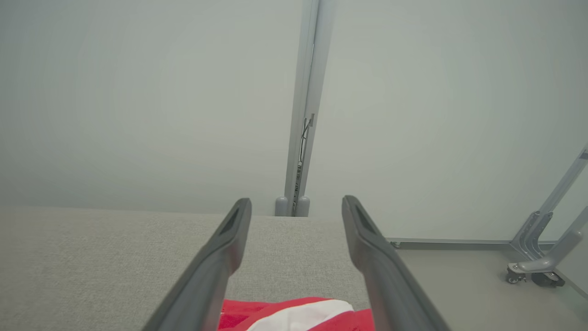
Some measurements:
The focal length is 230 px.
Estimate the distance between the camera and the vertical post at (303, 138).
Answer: ~24.2 in
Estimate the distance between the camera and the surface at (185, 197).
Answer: ~26.5 in
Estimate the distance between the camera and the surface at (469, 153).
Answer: ~25.4 in
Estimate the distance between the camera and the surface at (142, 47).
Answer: ~19.5 in
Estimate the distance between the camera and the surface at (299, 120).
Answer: ~23.4 in
